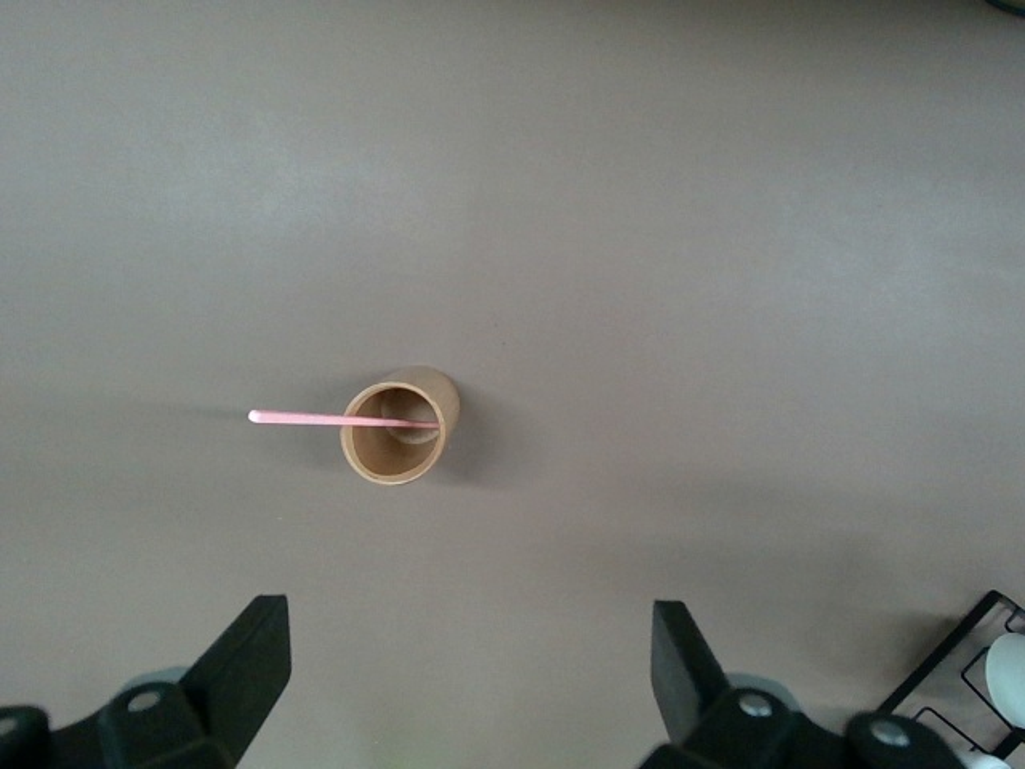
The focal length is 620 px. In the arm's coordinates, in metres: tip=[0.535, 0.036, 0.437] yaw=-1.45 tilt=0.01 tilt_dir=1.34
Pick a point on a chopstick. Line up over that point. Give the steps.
Chopstick: at (333, 420)
Going straight down, the gripper lands at: (505, 397)
Gap right in the picture ≈ -0.123 m
Gap up in the picture ≈ 0.005 m, ignoring height (the point only appears below the landing spot because of the viewpoint)
Picture right, in the arm's axes = (cos(yaw), sin(yaw)) = (cos(-1.45), sin(-1.45)) = (0.121, -0.993)
Picture up, in the arm's axes = (-sin(yaw), cos(yaw)) = (0.993, 0.121)
Move = gap right * picture right + gap up * picture up = -0.123 * (0.121, -0.993) + 0.005 * (0.993, 0.121) = (-0.010, 0.123) m
New position = tip + move = (0.535, 0.036) + (-0.010, 0.123) = (0.525, 0.159) m
Length of the move = sqrt((-0.010)^2 + 0.123^2) = 0.123 m
Lined up before the move (within 0.02 m)? 0.123 >= 0.02, so no
